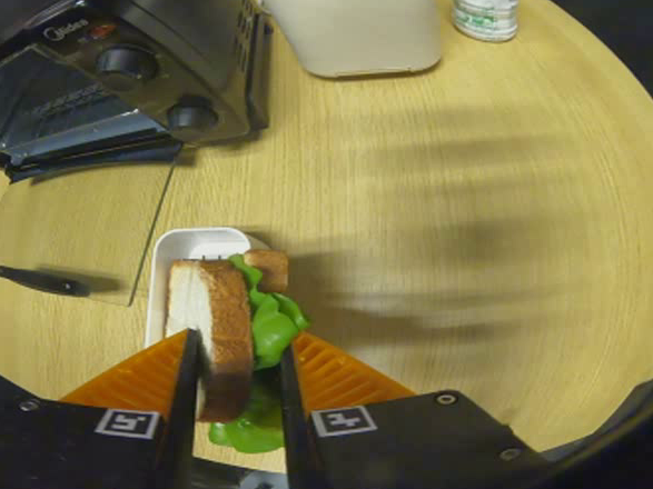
Is point <72, 206> more in the foreground than point <259, 107>? Yes or no? -> No
Could you estimate how far the round wooden table at pixel <494, 239> is from the camera? -> 0.237 m
From this vantage point, how far off is point <298, 18>? -> 0.217 m
I want to know how far point <182, 235> is from the camera. -> 0.230 m
Report the depth value at point <364, 301>. -> 0.245 m
Work out how far the round wooden table at pixel <494, 239> is from point <392, 46>. -> 0.183 m
